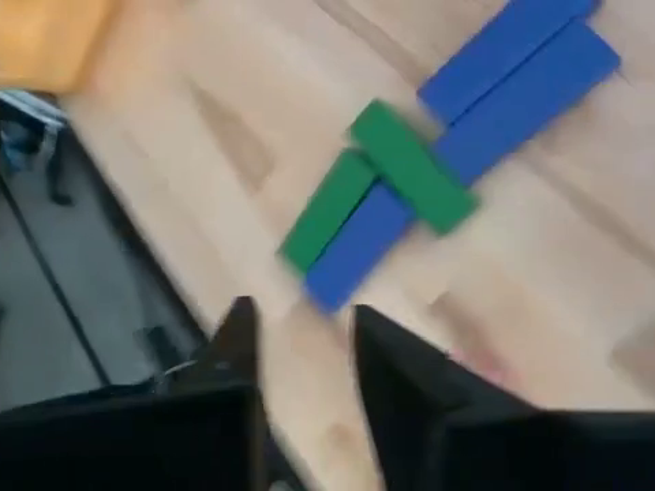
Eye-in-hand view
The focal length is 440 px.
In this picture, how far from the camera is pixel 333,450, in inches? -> 10.6 in or so.
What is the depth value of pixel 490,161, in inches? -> I'd estimate 8.0 in.
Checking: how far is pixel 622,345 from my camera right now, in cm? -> Its depth is about 19.2 cm.
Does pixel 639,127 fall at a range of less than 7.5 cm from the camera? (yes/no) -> No.
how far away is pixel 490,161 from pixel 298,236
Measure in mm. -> That's roughly 110 mm.
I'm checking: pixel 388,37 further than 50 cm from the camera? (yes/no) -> No.
